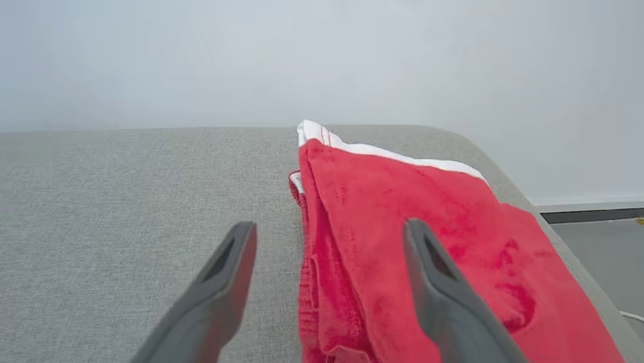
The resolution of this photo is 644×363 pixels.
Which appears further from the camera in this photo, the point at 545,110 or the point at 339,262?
the point at 545,110

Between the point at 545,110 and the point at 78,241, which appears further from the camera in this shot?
the point at 545,110

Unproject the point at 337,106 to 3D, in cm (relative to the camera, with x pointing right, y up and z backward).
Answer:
(2.6, 12.0, -60.9)

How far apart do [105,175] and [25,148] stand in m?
0.110

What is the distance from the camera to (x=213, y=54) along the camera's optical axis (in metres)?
0.547

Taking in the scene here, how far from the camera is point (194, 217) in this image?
300 mm

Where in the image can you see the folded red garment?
[386,186]

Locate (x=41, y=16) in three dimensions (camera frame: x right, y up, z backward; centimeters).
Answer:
(-35.9, 21.0, -50.0)

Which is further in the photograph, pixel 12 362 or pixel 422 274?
pixel 12 362

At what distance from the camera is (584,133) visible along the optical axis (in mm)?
696

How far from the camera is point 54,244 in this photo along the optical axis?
0.269m

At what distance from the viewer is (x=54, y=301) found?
0.763ft

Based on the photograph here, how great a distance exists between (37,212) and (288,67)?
377 millimetres

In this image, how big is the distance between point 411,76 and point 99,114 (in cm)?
48.0

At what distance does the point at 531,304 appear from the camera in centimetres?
20.8

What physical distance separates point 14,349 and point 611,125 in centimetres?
91.6

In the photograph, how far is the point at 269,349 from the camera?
0.216m

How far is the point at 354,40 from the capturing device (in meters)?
0.557
